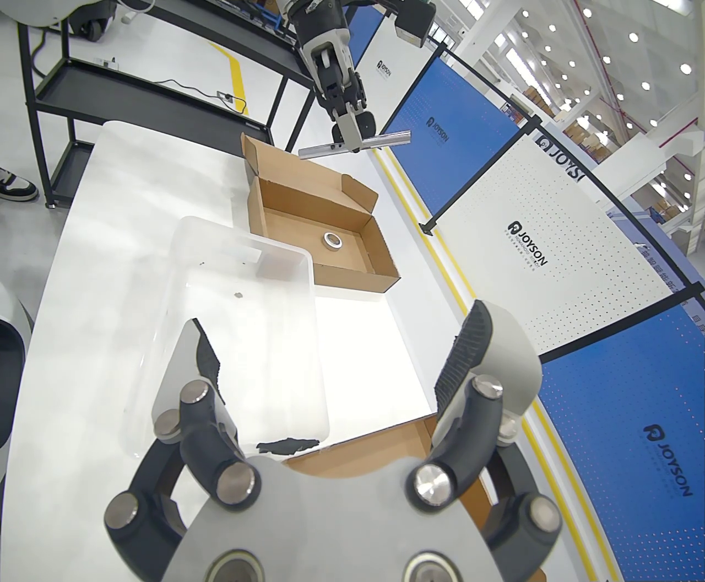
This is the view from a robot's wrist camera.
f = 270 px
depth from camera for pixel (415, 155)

I'd estimate 250.7 cm.

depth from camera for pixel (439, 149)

I'd estimate 229.1 cm.

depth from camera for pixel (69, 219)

I'd estimate 36.5 cm.

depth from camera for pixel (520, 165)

I'd estimate 180.1 cm.

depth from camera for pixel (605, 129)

I'd estimate 325.1 cm.

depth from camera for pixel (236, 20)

I'd estimate 77.9 cm.

